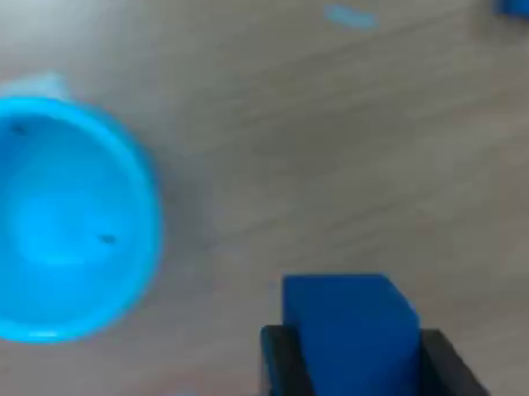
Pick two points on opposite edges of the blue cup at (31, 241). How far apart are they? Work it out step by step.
True size: about 9.9 cm
Edge pixels: (31, 97), (31, 341)
Apparent size = 341 - 97 = 244 px
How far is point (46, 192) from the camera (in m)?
0.347
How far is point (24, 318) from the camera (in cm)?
29.1
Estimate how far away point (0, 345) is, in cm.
36.4
